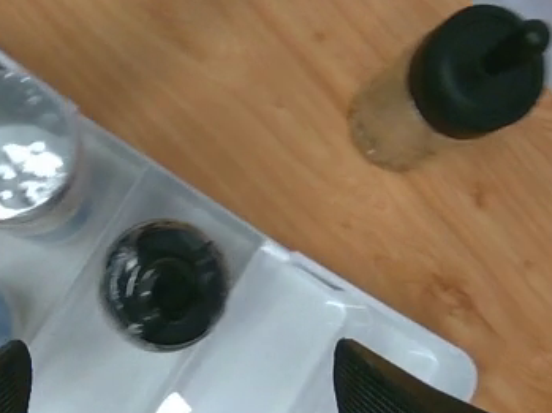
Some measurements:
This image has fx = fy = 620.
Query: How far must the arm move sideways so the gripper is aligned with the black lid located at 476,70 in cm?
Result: right 13.9
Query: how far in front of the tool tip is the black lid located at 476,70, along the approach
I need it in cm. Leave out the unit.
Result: 18.0
